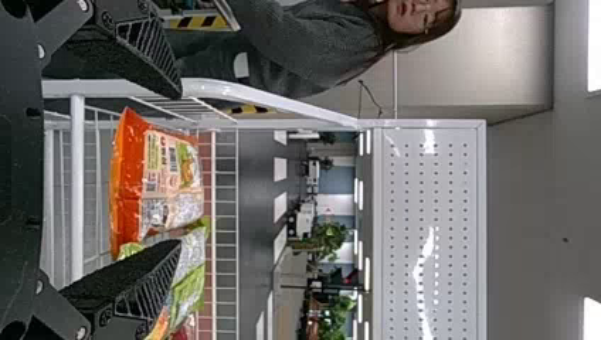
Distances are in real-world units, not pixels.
point (197, 186)–point (304, 233) distance:
7.4 m
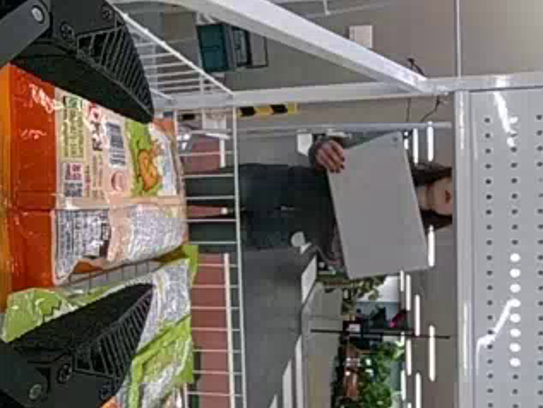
point (256, 14)–point (184, 335) distance:
0.3 m
